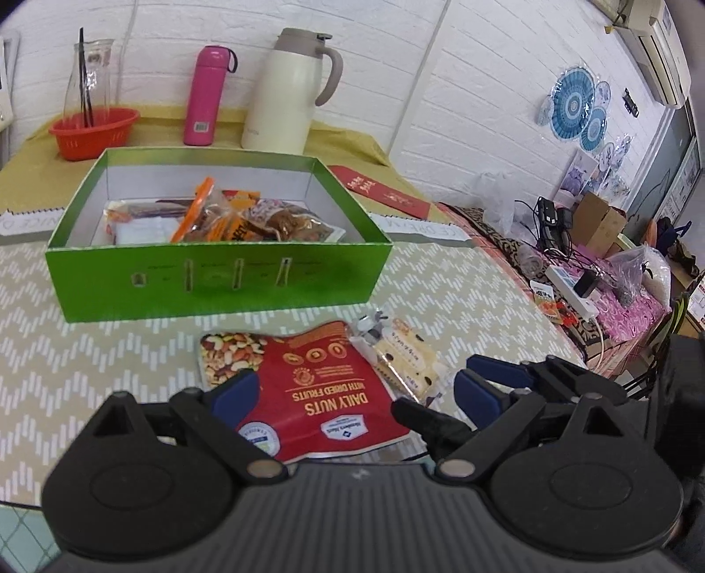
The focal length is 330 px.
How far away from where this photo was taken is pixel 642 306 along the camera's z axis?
104.3 cm

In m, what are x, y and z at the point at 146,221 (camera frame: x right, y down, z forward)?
(-0.187, -0.062, 0.233)

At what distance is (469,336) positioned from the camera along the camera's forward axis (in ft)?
1.07

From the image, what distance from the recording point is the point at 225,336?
22.2 cm

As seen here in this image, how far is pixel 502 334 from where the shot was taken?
352mm

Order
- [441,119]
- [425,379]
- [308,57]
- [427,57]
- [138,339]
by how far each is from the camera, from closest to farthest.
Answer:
[138,339]
[425,379]
[308,57]
[427,57]
[441,119]

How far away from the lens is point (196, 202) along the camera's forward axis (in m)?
0.21

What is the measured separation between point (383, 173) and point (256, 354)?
574 mm

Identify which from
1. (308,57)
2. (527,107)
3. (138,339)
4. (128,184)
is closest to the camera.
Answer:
(138,339)

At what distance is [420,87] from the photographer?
2.253ft

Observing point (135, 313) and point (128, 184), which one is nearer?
point (135, 313)

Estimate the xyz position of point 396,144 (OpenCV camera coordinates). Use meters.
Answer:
(0.085, -0.382, 0.781)

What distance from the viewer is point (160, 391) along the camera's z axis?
0.18 m

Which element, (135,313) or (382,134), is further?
(382,134)

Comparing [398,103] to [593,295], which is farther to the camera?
[593,295]

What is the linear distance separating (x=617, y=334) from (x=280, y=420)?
3.016 ft

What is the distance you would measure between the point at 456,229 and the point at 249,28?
570 mm

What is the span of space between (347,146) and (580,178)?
1142 mm

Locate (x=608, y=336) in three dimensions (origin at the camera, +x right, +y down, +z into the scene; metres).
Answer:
(0.638, 0.112, 0.675)

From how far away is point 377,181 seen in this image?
0.63m

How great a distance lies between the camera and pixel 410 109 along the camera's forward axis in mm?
724

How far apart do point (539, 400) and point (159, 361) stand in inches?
8.76

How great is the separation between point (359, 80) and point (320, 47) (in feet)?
0.62
